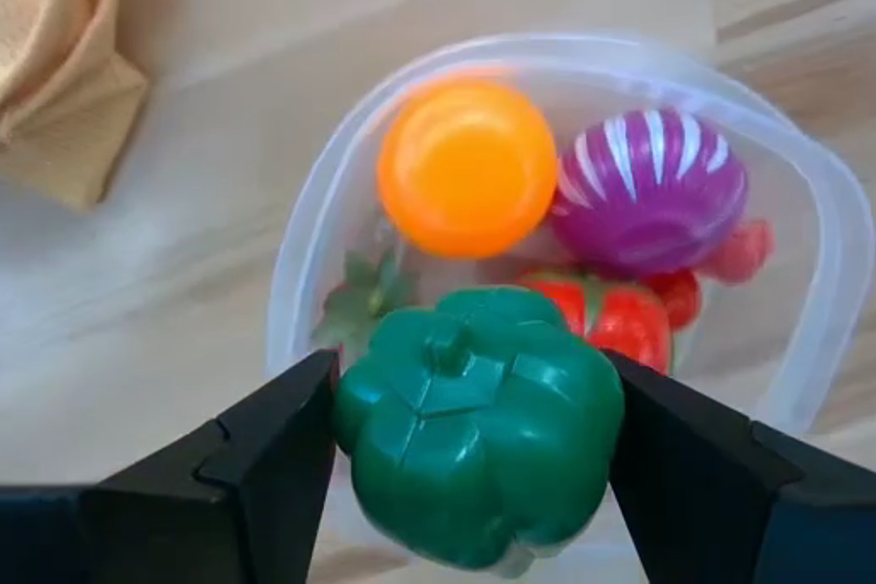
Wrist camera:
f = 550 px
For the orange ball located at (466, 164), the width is 52 mm.
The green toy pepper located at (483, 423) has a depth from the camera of 79 mm.
